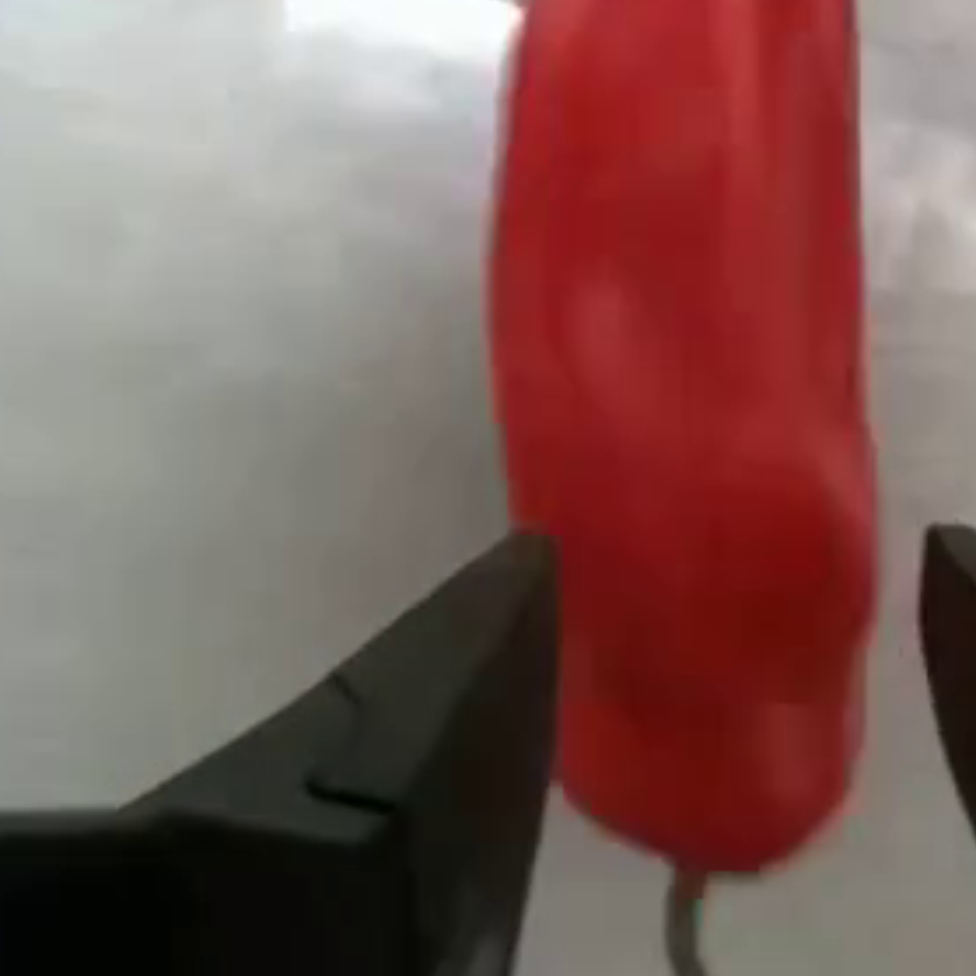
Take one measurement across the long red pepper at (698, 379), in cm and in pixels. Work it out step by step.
True size ~ 4.0 cm
Edges: (496, 388), (866, 372)
Size in pixels = sqrt((866 - 496)**2 + (388 - 372)**2) = 370 px
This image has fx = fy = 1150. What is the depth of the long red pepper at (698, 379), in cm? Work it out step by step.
Depth = focal length * true size / size in pixels = 1150 * 4.0 / 370 = 12.4 cm
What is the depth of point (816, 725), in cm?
12.6
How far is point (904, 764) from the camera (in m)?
0.160
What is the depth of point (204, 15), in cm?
14.1
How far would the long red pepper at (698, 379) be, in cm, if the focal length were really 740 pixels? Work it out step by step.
Depth = focal length * true size / size in pixels = 740 * 4.0 / 370 = 8.0 cm
